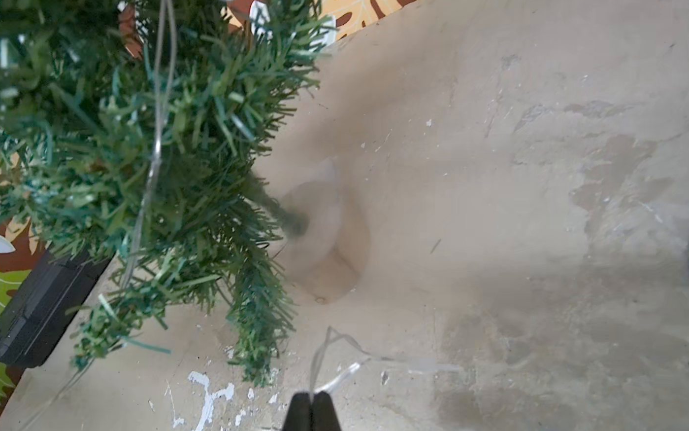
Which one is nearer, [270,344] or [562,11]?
[270,344]

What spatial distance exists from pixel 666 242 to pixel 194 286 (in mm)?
252

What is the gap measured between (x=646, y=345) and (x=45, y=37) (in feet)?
0.93

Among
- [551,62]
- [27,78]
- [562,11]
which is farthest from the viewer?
[562,11]

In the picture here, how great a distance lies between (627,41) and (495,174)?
136mm

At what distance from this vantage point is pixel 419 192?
1.001 feet

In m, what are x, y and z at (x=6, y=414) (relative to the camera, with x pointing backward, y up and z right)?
(-0.480, -0.309, -0.561)

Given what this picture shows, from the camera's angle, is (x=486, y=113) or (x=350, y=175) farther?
(x=350, y=175)

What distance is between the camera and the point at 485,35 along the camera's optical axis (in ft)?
1.21

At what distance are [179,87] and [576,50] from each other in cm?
32.4

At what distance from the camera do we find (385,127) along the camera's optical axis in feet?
1.22

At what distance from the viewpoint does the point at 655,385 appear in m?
0.18

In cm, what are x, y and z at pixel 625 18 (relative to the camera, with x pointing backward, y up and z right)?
(-29.6, 14.6, 22.1)

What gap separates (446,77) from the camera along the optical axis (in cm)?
36.4

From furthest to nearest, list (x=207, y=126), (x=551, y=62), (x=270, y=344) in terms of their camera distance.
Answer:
(x=551, y=62) > (x=270, y=344) > (x=207, y=126)

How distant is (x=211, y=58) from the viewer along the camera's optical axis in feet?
0.40

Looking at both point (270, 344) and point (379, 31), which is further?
point (379, 31)

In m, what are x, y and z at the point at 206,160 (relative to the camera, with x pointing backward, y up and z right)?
(-0.129, 0.021, -0.056)

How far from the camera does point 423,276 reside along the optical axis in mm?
262

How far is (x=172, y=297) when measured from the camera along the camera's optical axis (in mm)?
123

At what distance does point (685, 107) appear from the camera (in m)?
0.24

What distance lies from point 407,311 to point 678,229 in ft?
0.52

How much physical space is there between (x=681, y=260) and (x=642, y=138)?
8.2cm
